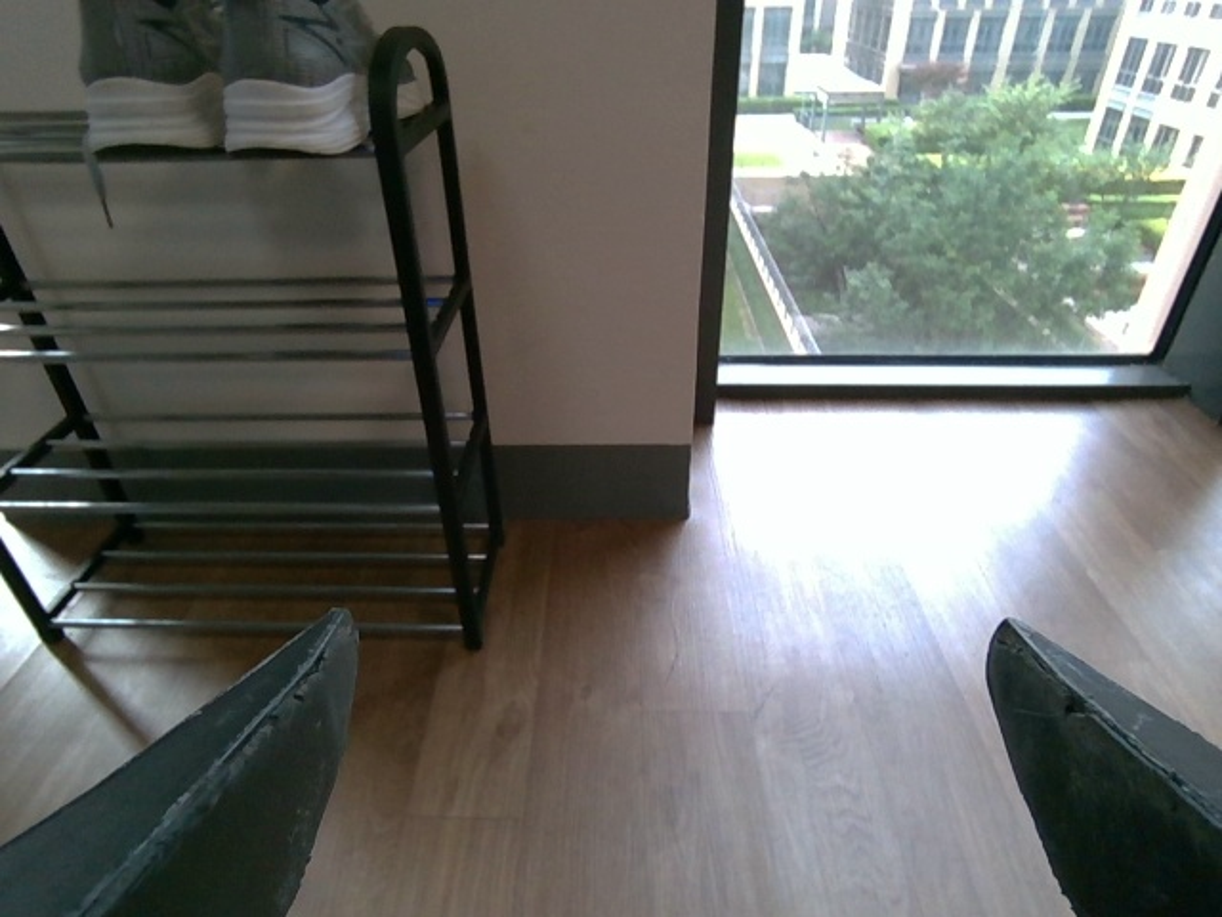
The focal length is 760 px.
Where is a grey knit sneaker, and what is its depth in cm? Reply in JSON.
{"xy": [149, 52], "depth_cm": 50.2}
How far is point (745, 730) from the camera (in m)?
0.702
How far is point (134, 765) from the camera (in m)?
0.068
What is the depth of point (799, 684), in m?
0.746
